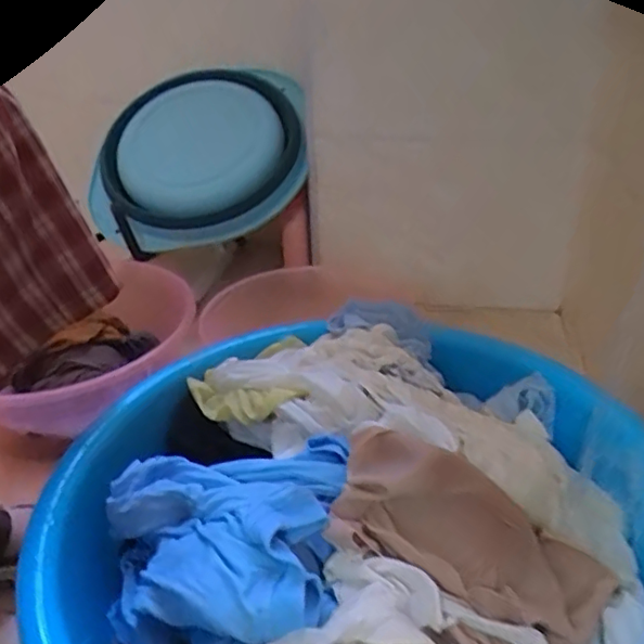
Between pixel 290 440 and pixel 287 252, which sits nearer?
pixel 290 440

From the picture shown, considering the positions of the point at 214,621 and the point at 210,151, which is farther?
the point at 210,151

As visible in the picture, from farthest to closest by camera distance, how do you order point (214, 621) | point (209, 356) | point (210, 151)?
point (210, 151) → point (209, 356) → point (214, 621)

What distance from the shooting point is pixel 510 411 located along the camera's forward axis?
58.7 cm

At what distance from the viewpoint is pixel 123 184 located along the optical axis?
1.018 meters

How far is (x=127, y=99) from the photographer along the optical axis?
133.1 centimetres

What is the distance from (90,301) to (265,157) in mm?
518

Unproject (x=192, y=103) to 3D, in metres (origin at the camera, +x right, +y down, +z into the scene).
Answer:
(-0.221, -0.372, 1.068)

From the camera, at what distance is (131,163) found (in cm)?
103.1

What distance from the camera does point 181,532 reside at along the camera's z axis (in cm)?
44.0

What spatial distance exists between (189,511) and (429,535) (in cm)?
17.2

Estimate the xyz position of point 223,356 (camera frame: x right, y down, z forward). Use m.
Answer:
(-0.100, 0.035, 0.640)

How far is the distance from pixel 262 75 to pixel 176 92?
0.504 feet

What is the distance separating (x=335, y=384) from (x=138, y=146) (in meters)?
0.689

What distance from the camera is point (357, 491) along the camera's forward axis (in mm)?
444

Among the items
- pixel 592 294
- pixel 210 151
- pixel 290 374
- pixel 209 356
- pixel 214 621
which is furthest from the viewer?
pixel 210 151

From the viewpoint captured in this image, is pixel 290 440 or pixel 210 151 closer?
pixel 290 440

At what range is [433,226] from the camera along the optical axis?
3.508 feet

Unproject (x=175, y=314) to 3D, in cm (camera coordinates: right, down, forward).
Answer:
(-20.5, -1.0, 87.4)

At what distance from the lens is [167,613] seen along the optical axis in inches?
15.65

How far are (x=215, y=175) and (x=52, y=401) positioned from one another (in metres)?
0.460

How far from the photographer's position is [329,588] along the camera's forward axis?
40.8 cm

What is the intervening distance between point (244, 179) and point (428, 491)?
26.93 inches
